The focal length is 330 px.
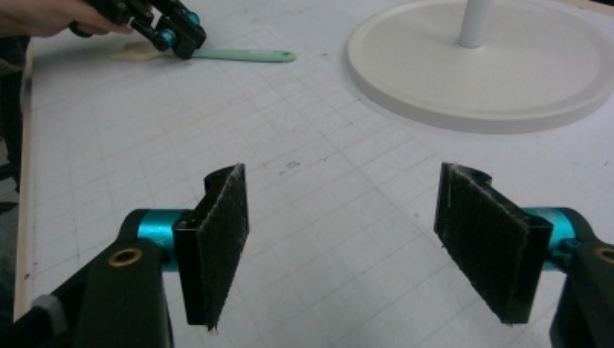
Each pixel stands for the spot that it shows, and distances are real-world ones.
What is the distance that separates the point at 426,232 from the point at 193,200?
0.456 ft

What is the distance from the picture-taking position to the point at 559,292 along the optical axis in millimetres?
146

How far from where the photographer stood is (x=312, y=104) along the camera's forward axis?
263 mm

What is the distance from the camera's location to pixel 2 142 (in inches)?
55.46

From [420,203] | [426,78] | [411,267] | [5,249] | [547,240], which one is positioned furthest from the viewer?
[5,249]

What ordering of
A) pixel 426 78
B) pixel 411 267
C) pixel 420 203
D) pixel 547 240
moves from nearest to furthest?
pixel 547 240, pixel 411 267, pixel 420 203, pixel 426 78

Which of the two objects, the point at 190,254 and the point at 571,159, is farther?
the point at 571,159

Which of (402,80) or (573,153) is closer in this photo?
(573,153)

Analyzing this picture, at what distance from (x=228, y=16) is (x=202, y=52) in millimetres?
103

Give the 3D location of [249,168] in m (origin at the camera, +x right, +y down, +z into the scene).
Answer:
(-0.038, -0.004, 0.222)

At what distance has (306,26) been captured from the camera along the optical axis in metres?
0.363

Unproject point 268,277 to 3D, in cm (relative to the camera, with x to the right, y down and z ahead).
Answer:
(-2.0, 5.2, 16.7)

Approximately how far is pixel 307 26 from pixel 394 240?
0.904 feet

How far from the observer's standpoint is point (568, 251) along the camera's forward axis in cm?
6.8

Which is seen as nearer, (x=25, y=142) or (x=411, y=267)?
(x=411, y=267)

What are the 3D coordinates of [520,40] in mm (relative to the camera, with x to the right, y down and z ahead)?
(178, -112, 274)

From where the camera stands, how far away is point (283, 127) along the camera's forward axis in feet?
0.810

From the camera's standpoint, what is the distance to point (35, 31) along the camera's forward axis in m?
0.321

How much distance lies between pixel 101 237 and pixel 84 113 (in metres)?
0.151

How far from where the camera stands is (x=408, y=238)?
0.173m

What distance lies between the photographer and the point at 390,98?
0.795 ft

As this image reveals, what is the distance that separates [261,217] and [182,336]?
7.2cm

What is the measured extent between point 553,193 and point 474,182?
135 mm
